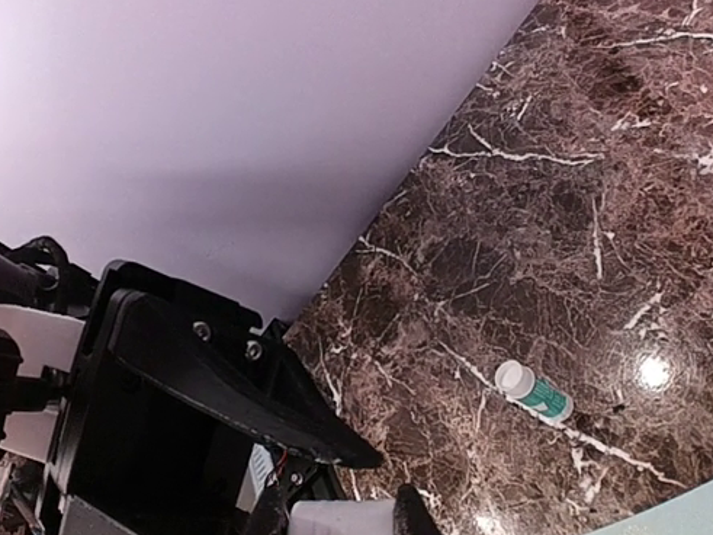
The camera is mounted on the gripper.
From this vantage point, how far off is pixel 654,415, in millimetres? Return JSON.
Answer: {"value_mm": 294}
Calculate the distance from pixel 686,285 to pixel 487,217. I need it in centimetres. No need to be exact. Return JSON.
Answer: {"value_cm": 25}
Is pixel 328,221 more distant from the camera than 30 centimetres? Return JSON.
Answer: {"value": true}
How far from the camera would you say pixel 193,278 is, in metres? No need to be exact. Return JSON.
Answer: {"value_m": 0.70}
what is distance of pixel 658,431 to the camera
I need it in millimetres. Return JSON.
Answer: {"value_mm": 286}
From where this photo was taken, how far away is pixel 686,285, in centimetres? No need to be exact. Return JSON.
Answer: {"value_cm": 32}
